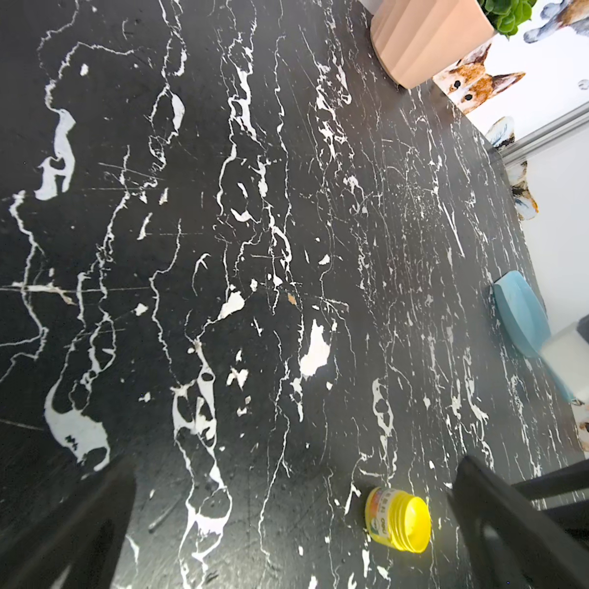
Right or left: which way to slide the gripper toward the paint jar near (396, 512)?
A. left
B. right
B. right

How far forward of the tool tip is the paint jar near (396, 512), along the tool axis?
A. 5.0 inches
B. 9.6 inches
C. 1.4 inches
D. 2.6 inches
D. 2.6 inches

